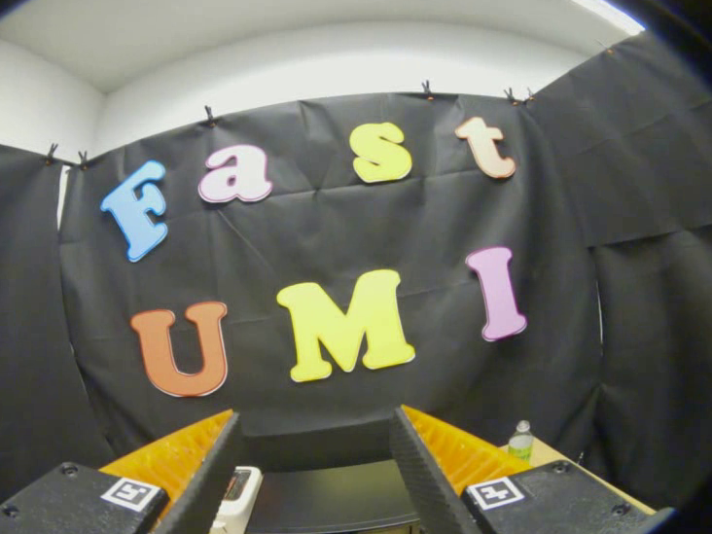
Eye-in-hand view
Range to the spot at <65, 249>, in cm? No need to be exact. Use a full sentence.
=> The depth of the spot at <65, 249> is 72 centimetres.
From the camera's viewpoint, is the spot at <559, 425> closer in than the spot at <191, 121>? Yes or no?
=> Yes.
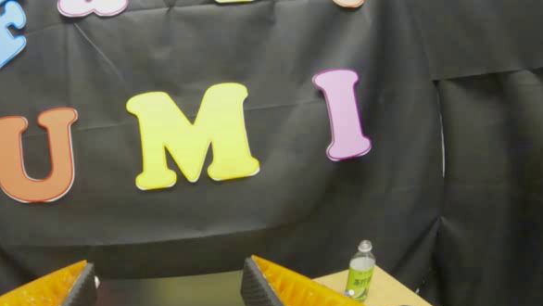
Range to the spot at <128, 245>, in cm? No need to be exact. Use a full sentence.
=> The depth of the spot at <128, 245> is 73 centimetres.
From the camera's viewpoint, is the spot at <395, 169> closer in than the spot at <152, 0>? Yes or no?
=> No.
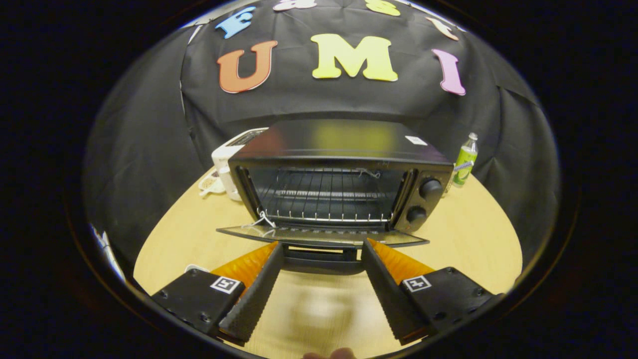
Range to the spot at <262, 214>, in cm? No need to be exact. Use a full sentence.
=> The depth of the spot at <262, 214> is 28 centimetres.
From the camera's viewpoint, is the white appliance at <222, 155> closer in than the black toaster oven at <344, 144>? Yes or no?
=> No.
